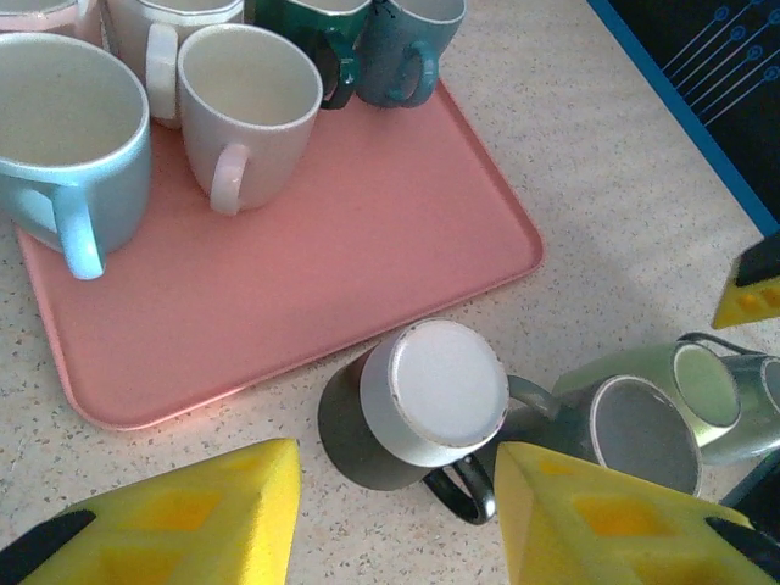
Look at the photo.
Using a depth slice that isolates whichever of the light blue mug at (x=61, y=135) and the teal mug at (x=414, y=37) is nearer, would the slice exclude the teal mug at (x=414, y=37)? yes
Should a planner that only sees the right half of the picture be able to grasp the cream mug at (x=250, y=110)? no
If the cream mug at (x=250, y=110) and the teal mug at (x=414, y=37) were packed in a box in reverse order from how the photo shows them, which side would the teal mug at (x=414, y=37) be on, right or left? left
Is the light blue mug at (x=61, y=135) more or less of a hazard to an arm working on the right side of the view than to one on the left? less
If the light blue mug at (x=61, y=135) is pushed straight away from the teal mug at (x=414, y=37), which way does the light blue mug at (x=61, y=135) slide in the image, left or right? left
